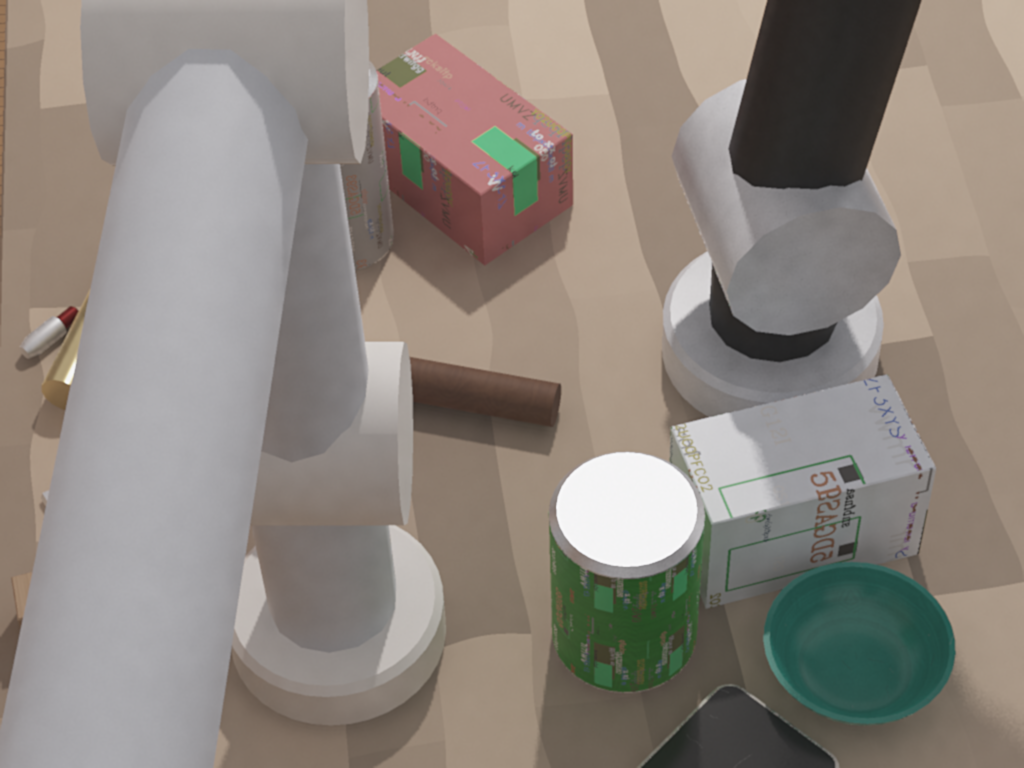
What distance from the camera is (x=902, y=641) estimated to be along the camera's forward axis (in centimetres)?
110.0

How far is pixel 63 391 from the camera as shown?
1.206 m

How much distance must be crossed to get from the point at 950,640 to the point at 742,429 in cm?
14.6

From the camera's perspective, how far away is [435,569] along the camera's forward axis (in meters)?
1.105

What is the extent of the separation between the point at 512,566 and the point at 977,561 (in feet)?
0.798

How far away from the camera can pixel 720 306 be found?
1.176m

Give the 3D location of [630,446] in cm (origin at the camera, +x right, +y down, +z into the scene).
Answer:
(6.5, 3.4, 119.2)

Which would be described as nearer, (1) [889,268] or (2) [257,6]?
(2) [257,6]

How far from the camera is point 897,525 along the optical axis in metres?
1.113

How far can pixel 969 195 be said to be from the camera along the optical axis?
4.282 feet

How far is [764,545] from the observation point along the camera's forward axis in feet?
3.585

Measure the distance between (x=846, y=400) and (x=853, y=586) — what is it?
95 mm

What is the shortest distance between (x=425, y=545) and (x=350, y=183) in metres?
0.214

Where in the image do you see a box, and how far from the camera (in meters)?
(805,486), 1.078 meters

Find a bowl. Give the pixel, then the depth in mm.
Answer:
[859, 643], 1103 mm

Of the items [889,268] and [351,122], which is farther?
[889,268]

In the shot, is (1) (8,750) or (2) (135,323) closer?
(1) (8,750)

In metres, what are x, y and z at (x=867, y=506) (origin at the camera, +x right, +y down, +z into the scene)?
(0.178, 0.061, 1.092)

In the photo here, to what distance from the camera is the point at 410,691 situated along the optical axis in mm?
1087
